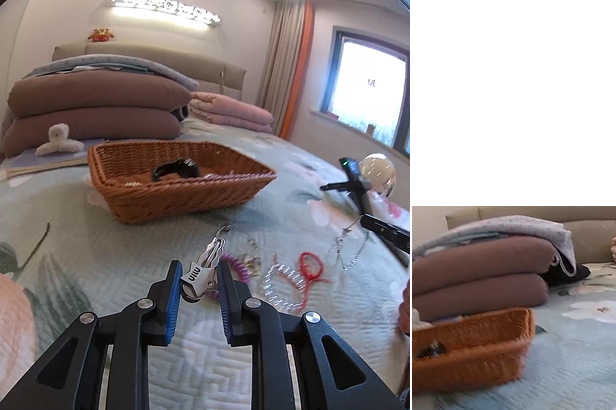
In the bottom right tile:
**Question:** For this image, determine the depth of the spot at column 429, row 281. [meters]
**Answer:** Somewhere near 0.731 meters.

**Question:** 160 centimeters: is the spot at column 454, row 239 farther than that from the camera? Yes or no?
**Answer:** No.

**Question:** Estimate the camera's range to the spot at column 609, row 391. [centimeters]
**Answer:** Around 24.8 centimeters.

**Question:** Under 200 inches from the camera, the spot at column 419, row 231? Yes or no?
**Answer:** Yes.

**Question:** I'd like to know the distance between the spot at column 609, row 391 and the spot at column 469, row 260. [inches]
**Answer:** It comes to 23.2 inches.

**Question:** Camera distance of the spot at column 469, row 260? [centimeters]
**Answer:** About 71.7 centimeters.

